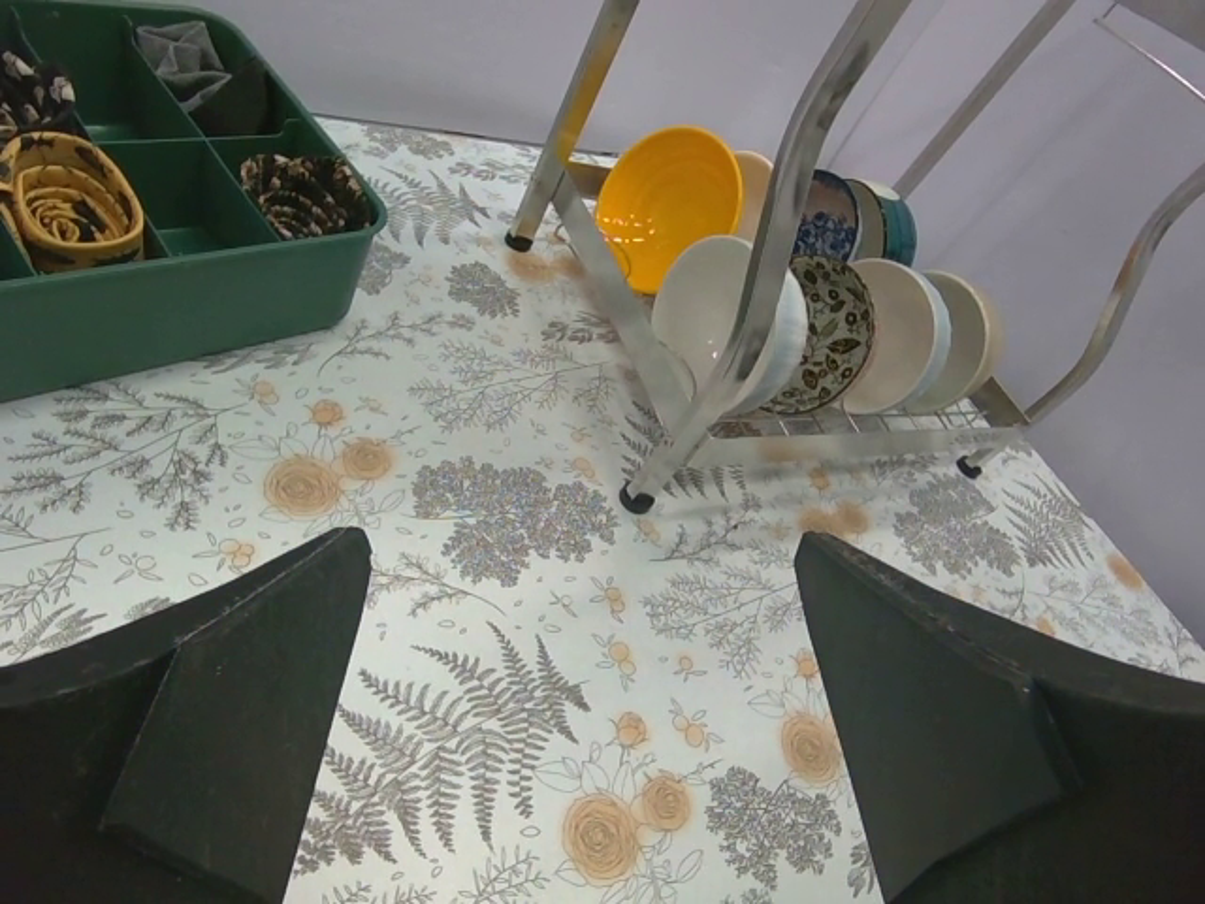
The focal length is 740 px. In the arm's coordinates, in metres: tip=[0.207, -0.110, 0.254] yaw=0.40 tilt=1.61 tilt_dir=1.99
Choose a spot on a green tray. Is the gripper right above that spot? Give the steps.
Green tray: pixel (219, 283)
Spot straight below the gripper: (357, 846)
Offset right in the picture ≈ -0.136 m
Offset up in the picture ≈ 0.236 m
Picture right, in the arm's axes = (cos(yaw), sin(yaw)) = (cos(0.40), sin(0.40)) = (0.921, 0.389)
Picture up, in the arm's axes = (-sin(yaw), cos(yaw)) = (-0.389, 0.921)
Move = offset right × picture right + offset up × picture up = -0.136 × (0.921, 0.389) + 0.236 × (-0.389, 0.921) = (-0.217, 0.164) m
New position = tip + move = (0.207, -0.110) + (-0.217, 0.164) = (-0.010, 0.054) m
Distance to move = √((-0.217)² + 0.164²) = 0.272 m
Lined up (within 0.02 m)? 0.272 ≥ 0.02, so no
